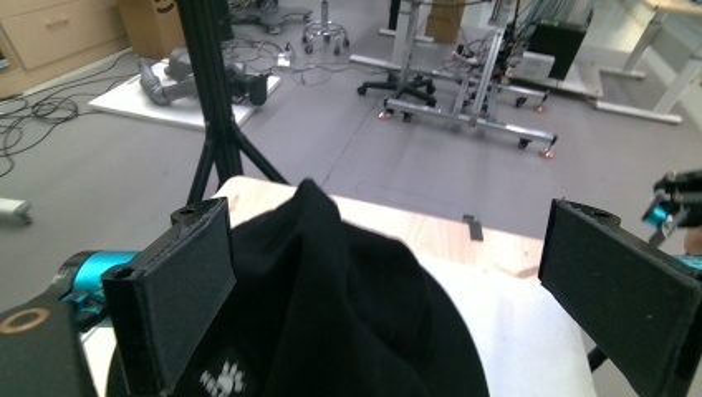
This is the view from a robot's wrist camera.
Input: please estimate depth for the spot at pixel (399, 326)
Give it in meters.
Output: Estimated at 0.20 m.
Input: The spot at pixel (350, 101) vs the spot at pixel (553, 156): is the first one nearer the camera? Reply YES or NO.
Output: NO
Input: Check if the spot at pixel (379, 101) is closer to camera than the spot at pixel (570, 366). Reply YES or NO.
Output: NO
